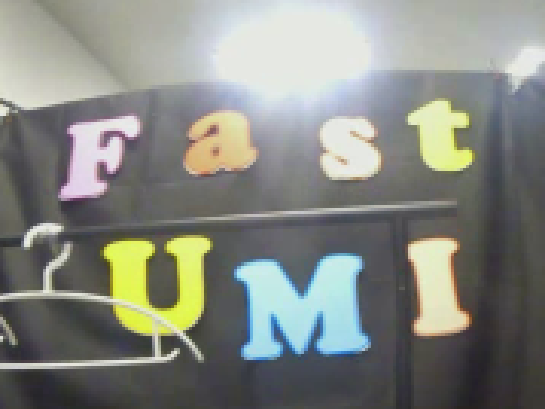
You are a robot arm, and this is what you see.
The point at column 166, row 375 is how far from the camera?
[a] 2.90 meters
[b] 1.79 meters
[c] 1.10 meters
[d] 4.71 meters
[c]
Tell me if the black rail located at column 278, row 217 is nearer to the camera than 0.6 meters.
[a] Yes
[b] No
[a]
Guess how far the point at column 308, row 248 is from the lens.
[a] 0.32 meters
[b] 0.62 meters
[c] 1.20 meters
[c]
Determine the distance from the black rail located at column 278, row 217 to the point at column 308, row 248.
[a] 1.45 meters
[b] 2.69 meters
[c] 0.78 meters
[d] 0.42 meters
[c]
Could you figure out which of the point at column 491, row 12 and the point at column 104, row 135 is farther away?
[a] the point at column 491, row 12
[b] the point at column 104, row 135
[a]
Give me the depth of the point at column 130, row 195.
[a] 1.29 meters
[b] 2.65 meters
[a]
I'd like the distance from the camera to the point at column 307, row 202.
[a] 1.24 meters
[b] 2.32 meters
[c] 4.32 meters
[a]
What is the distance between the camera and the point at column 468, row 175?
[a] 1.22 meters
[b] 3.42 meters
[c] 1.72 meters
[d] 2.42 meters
[a]
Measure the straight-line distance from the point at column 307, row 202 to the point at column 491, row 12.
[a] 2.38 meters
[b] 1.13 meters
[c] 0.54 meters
[a]
